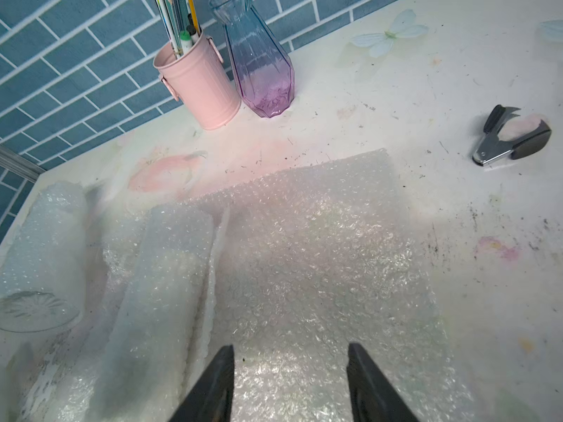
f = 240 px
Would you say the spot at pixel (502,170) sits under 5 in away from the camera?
no
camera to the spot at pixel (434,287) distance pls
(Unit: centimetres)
20.0 cm.
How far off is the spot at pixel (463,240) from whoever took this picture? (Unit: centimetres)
21.0 cm or so.
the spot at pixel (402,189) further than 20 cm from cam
yes
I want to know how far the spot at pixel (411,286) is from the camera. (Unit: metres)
0.207 m.
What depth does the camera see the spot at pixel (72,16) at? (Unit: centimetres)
Roughly 44.5 cm from the viewpoint.
